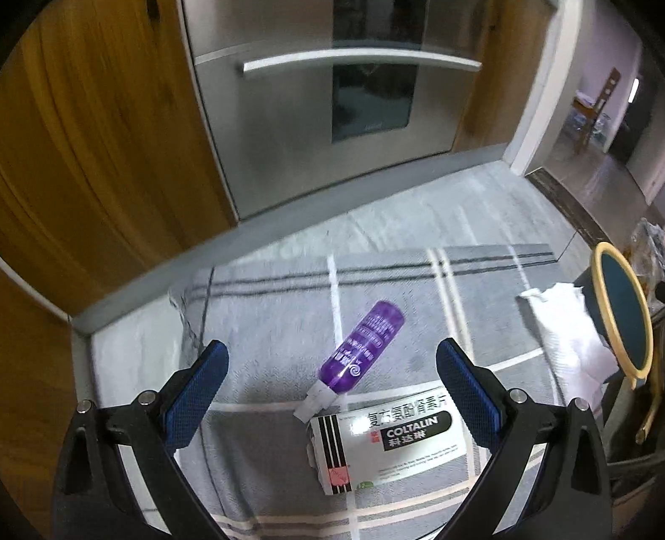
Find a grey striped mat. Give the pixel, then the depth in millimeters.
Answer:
(270,299), 257 millimeters

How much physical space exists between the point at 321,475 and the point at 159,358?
446 millimetres

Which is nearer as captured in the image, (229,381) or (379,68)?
(229,381)

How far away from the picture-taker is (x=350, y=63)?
1.029 feet

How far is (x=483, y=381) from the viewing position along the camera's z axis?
73mm

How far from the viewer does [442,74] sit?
39.8 cm

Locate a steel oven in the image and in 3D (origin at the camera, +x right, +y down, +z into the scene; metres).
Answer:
[325, 101], at (-0.011, -0.276, 0.361)

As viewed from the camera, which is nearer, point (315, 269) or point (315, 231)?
point (315, 269)

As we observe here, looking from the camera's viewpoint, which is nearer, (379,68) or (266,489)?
(266,489)

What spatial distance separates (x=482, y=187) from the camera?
28.75 inches

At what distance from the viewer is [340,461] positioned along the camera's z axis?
16.4 cm

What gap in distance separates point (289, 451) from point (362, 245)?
472 millimetres

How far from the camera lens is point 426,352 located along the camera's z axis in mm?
232

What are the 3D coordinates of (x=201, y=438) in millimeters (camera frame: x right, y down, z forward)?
(-117, 151, 175)

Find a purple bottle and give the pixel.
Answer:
[362,348]

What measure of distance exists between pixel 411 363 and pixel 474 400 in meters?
0.16

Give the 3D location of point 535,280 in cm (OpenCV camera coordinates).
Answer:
(27.4, 1.3, 27.1)

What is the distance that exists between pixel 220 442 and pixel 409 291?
23.8 centimetres

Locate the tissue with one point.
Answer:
[565,329]

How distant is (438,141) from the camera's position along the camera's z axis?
58.3 centimetres

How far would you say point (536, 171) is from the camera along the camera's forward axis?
0.84 metres

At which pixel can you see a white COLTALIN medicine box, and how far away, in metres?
(388, 447), 0.170 metres
